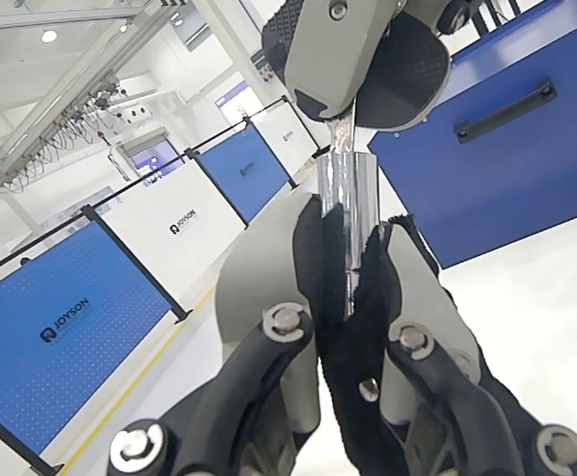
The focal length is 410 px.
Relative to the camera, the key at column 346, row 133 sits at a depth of 13 centimeters.
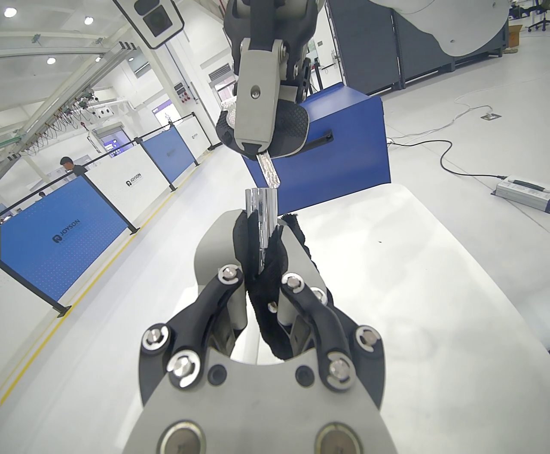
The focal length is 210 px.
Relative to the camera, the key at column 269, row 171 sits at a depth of 13 centimeters.
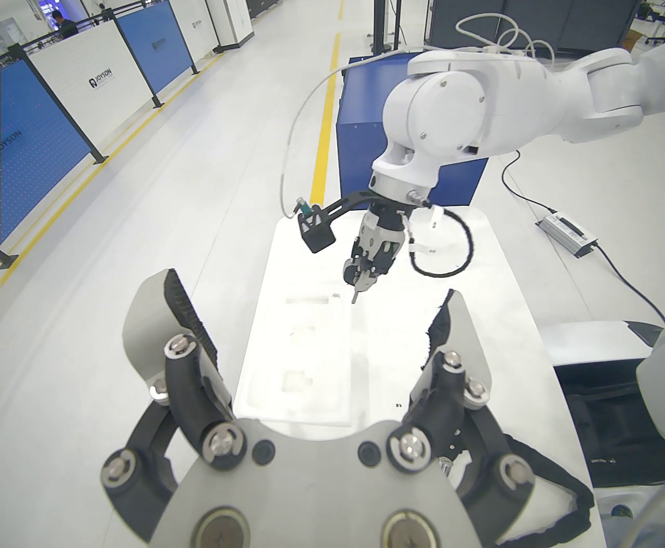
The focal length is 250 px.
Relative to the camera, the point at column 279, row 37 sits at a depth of 505 centimeters.
